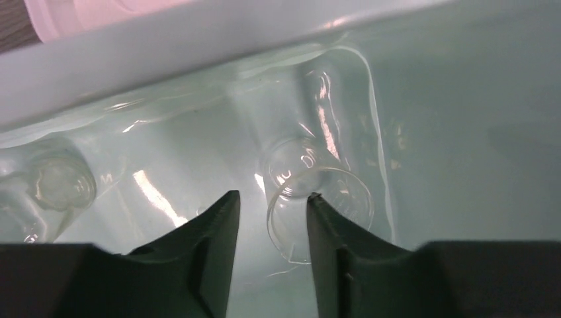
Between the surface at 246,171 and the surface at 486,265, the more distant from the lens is the surface at 246,171.
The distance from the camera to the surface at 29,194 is 192 mm.
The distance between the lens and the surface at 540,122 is 225 mm.
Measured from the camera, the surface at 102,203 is 206 mm away.
